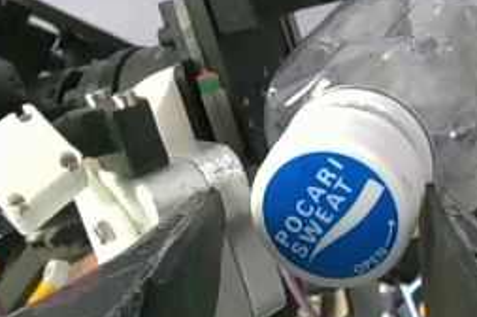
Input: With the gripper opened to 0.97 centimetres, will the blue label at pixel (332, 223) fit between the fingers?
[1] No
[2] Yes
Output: 1
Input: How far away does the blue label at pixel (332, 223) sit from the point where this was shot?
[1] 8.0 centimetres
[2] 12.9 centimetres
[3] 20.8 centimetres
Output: 2
